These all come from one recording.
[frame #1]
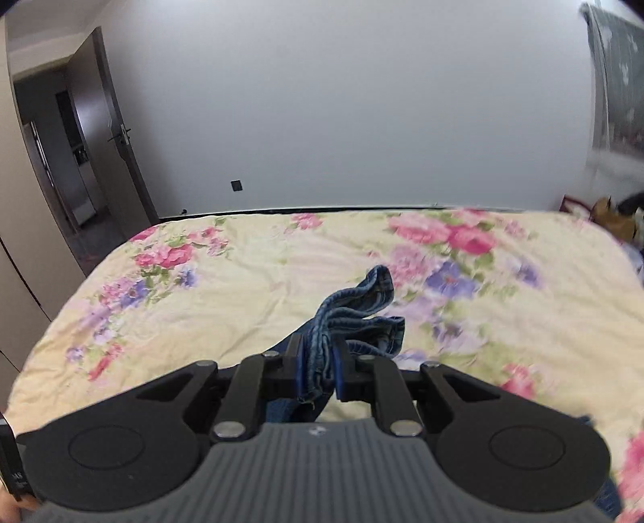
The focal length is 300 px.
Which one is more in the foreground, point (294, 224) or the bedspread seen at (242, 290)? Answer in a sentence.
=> In the comparison between point (294, 224) and the bedspread seen at (242, 290), the closer to the camera is the bedspread seen at (242, 290).
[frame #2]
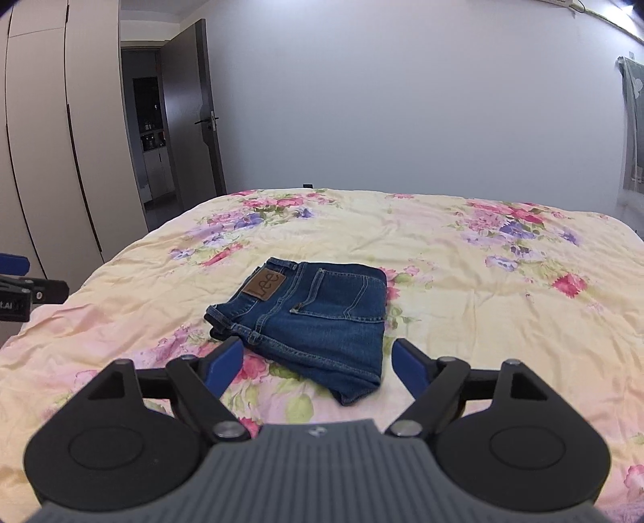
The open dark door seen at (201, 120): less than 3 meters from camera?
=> yes
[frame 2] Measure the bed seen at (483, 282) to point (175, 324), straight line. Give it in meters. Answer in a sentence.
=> The distance of the bed seen at (483, 282) from point (175, 324) is about 0.58 meters.
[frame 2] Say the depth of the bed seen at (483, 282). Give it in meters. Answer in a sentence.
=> The distance from the camera to the bed seen at (483, 282) is 0.53 meters.
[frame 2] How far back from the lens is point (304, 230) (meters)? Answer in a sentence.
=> From the look of it, point (304, 230) is 0.82 meters from the camera.
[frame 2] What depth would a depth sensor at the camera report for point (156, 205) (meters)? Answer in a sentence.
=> Measured from the camera, point (156, 205) is 4.02 meters away.
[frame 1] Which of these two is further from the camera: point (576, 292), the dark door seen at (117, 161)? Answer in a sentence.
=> Comparing the dark door seen at (117, 161) and point (576, 292), the more distant object is the dark door seen at (117, 161).
